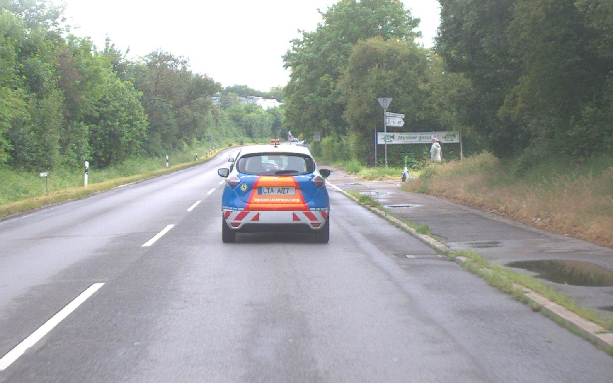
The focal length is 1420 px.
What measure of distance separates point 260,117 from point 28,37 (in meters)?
45.3

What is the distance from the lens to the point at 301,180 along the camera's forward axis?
2130 cm

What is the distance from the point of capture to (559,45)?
88.0 ft

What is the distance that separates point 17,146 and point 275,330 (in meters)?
45.9

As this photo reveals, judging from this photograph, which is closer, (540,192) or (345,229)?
(345,229)

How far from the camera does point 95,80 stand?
234 feet

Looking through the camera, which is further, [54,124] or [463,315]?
[54,124]

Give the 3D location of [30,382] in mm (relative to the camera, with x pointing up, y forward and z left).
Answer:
(-1217, 9125, 1771)

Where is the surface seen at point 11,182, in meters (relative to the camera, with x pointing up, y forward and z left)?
(0.30, 46.61, 9.71)

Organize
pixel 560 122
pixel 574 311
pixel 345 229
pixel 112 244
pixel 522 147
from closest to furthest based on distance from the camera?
pixel 574 311, pixel 112 244, pixel 345 229, pixel 560 122, pixel 522 147

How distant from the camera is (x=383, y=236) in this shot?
2341 cm

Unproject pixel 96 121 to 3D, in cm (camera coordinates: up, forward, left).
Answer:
(370, 7509, 1112)

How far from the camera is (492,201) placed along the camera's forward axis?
32.4 metres

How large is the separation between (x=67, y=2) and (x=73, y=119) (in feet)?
37.2

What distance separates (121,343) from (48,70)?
54.3 meters

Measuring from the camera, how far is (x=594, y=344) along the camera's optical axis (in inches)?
430

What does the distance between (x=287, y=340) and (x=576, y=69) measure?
1747 cm

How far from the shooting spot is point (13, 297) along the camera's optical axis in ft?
47.9

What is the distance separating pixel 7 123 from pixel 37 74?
32.9 feet

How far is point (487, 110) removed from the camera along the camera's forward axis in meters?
37.1

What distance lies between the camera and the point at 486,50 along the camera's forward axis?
39.0 metres

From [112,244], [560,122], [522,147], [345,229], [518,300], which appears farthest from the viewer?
[522,147]

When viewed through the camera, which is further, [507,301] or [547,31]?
[547,31]
